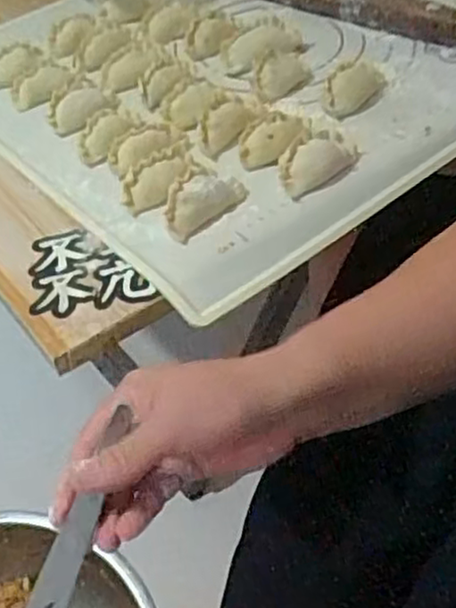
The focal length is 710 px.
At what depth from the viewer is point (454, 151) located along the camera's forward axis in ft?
1.600

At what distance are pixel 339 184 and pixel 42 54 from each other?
0.282 m

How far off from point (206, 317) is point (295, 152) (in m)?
0.131

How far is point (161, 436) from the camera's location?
1.122 feet

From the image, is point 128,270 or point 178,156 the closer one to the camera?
point 128,270

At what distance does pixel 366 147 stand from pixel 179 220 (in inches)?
5.52

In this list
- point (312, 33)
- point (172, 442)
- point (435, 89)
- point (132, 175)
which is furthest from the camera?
point (312, 33)

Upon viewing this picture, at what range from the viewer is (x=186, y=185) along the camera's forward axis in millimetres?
434

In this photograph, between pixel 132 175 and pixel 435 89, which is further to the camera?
pixel 435 89

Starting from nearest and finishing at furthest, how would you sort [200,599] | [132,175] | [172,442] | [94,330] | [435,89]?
[172,442]
[94,330]
[132,175]
[435,89]
[200,599]

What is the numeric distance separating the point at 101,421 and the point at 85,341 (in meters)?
0.052

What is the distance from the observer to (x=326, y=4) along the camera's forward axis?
60.8 cm

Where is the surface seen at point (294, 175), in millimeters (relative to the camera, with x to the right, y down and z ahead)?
(42, -81, 452)

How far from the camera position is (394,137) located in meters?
0.489

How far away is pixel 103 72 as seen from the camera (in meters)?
0.560

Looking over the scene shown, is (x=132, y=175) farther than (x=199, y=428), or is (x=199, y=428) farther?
(x=132, y=175)

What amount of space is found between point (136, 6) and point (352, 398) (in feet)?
1.402

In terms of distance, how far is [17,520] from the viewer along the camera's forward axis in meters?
0.481

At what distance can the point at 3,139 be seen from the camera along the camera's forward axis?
20.39 inches

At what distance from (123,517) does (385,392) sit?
150 mm

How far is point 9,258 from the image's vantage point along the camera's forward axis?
0.434 meters

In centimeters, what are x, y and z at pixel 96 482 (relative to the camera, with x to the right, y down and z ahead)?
(-6.3, 8.5, 33.5)

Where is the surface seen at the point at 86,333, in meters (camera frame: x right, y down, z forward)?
(-0.078, 0.016, 0.388)
